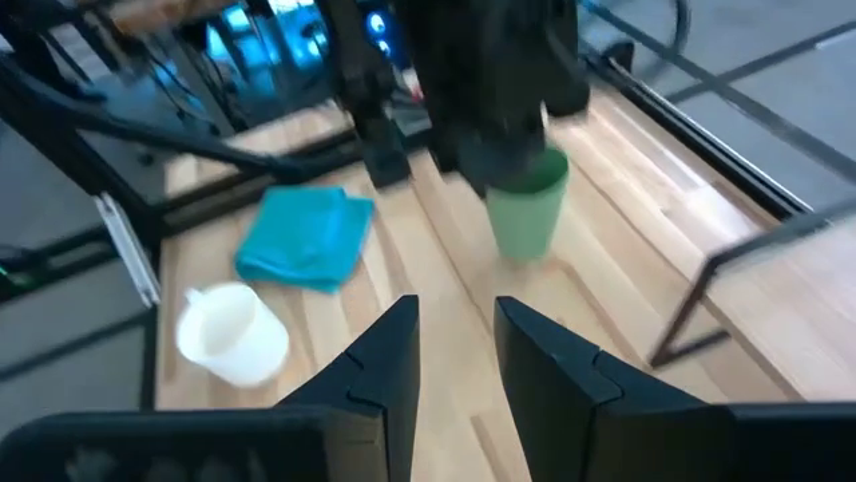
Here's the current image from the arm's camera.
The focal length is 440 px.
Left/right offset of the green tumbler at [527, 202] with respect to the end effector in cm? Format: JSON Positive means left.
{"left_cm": -8.5}
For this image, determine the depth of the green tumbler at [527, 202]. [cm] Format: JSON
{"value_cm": 41.6}
